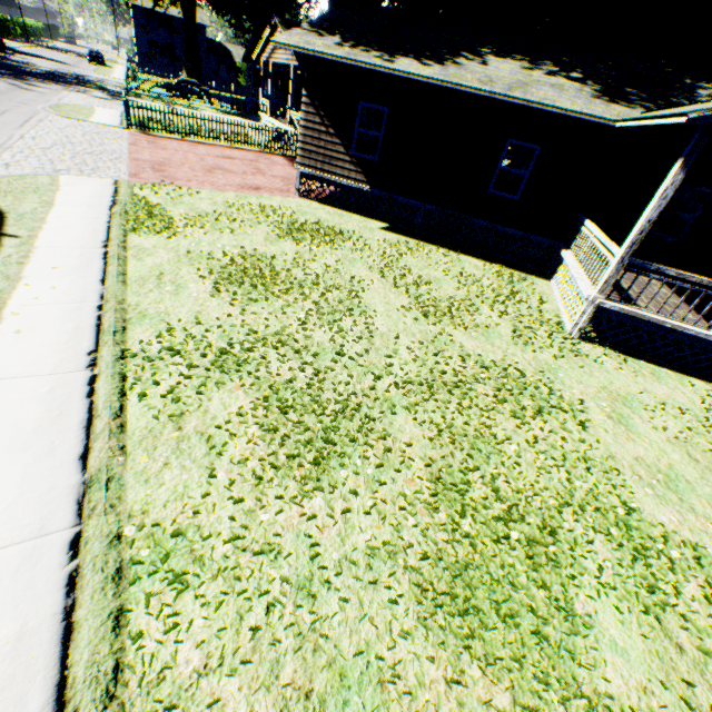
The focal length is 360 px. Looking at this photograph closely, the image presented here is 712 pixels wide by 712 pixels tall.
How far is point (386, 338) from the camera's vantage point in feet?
22.8

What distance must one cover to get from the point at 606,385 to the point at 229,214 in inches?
429

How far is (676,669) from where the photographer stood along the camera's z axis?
3281 mm

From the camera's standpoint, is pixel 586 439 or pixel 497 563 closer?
pixel 497 563

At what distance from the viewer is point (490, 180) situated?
11875mm

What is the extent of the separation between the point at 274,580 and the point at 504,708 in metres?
2.08

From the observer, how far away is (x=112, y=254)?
721cm

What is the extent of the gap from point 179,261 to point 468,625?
8018 mm

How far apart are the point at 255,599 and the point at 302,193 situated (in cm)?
1410

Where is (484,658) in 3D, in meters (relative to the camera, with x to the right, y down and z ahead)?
(1.10, 2.59, 3.05)

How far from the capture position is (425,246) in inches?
484

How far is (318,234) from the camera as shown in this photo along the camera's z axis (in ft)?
36.1

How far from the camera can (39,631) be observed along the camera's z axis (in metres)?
2.56

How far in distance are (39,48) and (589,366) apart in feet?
286

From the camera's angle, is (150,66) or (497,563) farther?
(150,66)

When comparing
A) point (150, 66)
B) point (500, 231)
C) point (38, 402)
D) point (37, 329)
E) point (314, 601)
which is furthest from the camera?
point (150, 66)

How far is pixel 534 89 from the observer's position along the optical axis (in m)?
10.1

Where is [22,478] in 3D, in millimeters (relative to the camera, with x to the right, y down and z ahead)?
(-3159, 1165, 3375)

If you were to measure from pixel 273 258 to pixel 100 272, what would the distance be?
3.64 m

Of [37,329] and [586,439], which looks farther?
[586,439]

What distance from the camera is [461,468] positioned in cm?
462

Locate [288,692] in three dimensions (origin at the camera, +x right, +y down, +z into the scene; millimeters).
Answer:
(-498, 2491, 2635)

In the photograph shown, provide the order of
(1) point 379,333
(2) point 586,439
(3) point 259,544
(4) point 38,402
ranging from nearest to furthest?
(3) point 259,544 < (4) point 38,402 < (2) point 586,439 < (1) point 379,333
